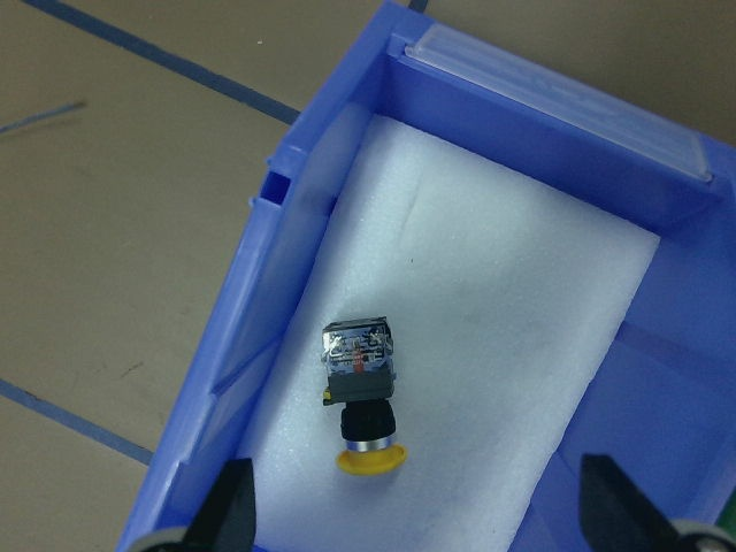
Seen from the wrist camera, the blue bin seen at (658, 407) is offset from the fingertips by 11 cm to the right.
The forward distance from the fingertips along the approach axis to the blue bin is 7 cm.
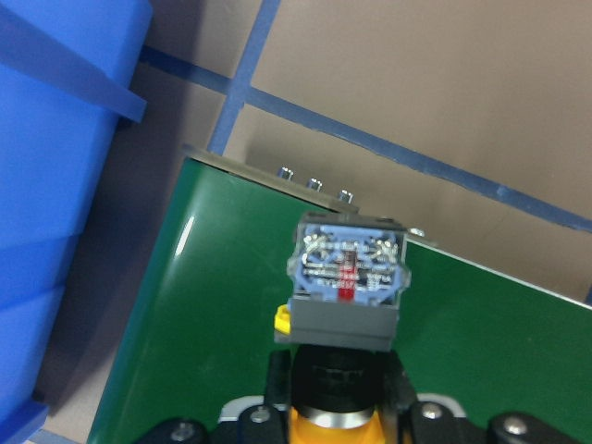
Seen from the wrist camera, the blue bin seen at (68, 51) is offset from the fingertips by 10 cm to the left.
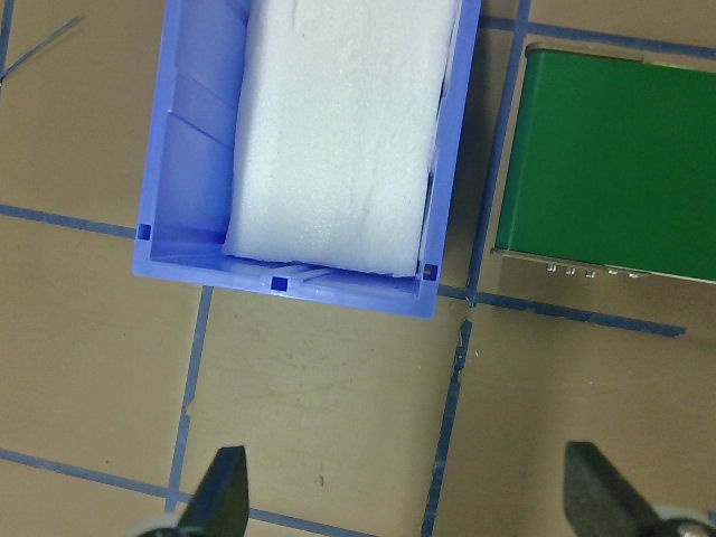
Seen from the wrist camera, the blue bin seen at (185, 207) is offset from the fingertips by 14 cm to the left.
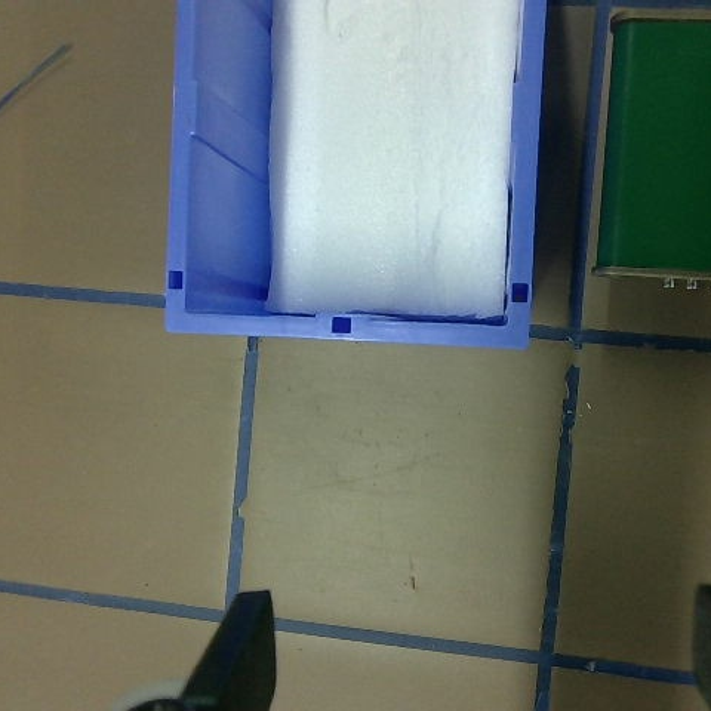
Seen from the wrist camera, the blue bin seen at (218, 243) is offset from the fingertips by 14 cm to the left.
